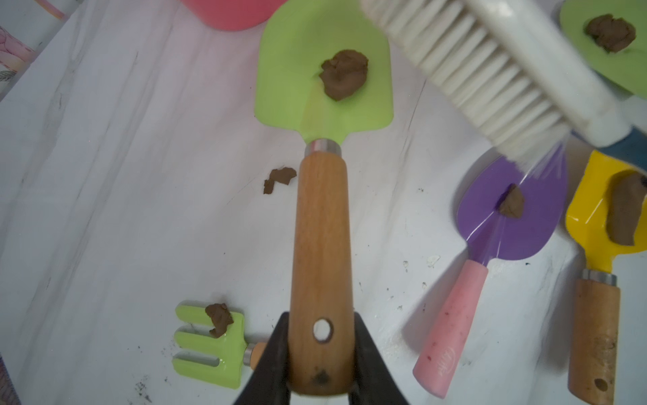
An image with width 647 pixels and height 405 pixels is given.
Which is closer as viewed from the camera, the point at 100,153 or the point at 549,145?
the point at 549,145

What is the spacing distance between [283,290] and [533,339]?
8.87 inches

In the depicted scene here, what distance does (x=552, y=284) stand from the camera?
0.192 metres

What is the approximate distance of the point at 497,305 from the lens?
19.9 cm

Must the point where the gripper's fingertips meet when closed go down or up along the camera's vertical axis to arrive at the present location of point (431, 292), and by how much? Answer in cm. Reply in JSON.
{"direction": "down", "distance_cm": 3.1}

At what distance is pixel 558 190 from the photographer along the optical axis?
0.187 metres

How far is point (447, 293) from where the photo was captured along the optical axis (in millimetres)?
207

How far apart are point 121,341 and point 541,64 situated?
414mm

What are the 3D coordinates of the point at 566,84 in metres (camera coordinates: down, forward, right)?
(-0.031, 0.066, 0.072)

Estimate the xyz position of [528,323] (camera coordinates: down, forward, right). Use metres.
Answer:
(0.101, 0.194, 0.178)

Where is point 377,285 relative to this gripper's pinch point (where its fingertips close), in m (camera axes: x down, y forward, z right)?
(0.028, 0.123, 0.055)

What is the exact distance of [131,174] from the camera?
0.279 m

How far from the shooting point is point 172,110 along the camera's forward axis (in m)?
0.272

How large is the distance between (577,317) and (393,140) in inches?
7.65

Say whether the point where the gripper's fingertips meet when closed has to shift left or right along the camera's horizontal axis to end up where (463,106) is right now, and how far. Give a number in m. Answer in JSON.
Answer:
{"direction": "right", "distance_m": 0.050}

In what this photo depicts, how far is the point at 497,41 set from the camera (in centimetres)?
6.8

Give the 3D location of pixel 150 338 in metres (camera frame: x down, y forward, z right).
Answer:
(0.152, 0.263, -0.197)

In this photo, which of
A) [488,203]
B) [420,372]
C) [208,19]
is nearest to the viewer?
[420,372]

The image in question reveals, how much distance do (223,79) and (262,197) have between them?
137 mm

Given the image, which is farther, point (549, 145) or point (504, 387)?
point (504, 387)

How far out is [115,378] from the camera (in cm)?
27.0

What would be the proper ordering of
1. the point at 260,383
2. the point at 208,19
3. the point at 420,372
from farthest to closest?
the point at 208,19 → the point at 420,372 → the point at 260,383

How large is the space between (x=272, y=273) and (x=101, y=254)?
0.227 meters

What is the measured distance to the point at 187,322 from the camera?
0.249m

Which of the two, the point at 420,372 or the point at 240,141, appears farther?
the point at 240,141

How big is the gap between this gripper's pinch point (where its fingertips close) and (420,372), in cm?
13.7

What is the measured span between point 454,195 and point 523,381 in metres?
0.157
